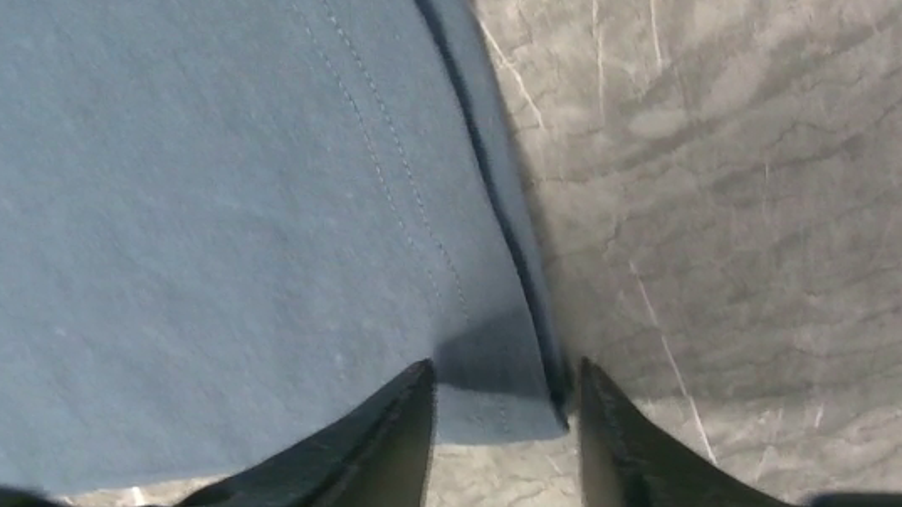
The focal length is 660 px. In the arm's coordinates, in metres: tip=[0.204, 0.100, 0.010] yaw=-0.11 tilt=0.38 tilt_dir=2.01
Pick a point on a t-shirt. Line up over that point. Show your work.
T-shirt: pixel (194, 167)
Going straight down, the gripper lands at: (506, 372)
Offset right in the picture ≈ -0.067 m
Offset up in the picture ≈ 0.045 m
Picture right, in the arm's axes = (cos(yaw), sin(yaw)) = (cos(-0.11), sin(-0.11)) = (0.994, -0.110)
Picture up, in the arm's axes = (-sin(yaw), cos(yaw)) = (0.110, 0.994)
Move = offset right × picture right + offset up × picture up = -0.067 × (0.994, -0.110) + 0.045 × (0.110, 0.994) = (-0.062, 0.052) m
Target = tip + move = (0.204, 0.100) + (-0.062, 0.052) = (0.142, 0.152) m
Length of the move = √((-0.062)² + 0.052²) = 0.081 m
Lined up already (within 0.02 m)? 0.081 ≥ 0.02, so no
